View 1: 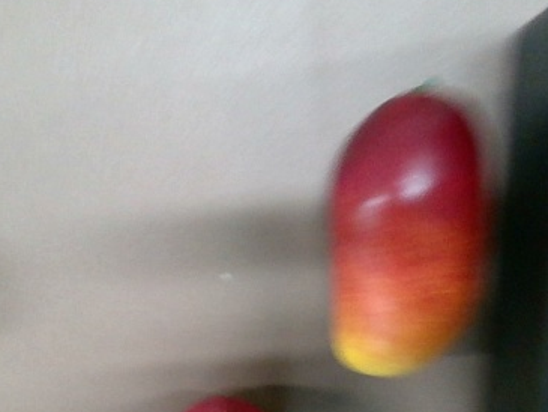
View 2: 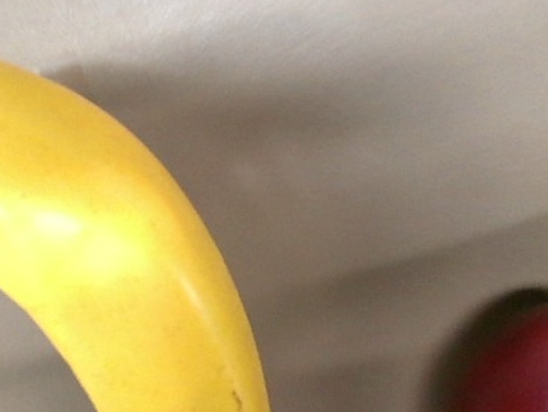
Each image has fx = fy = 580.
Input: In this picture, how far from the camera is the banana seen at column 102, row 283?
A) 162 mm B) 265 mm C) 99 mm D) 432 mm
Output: C
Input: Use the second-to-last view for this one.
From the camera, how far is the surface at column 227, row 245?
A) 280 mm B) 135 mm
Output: A
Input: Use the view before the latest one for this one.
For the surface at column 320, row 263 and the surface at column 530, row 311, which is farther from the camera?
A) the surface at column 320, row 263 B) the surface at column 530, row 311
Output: A
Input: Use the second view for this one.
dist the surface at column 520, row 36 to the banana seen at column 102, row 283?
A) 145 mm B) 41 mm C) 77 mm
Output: A
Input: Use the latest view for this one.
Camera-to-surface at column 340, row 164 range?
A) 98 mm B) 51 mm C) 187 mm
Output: C
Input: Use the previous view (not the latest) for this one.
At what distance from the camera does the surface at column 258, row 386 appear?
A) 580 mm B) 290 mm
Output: B
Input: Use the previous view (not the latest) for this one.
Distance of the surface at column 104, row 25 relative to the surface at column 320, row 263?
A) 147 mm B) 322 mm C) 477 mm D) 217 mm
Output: A
